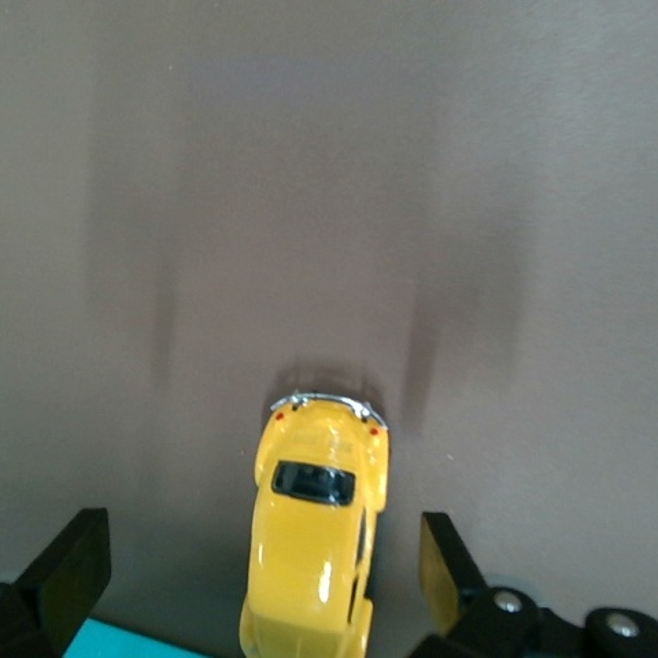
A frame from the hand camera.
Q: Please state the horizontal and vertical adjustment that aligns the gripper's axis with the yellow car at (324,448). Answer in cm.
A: Right by 1.7 cm, up by 2.0 cm
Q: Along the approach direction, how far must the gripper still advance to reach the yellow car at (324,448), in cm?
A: 1.2 cm
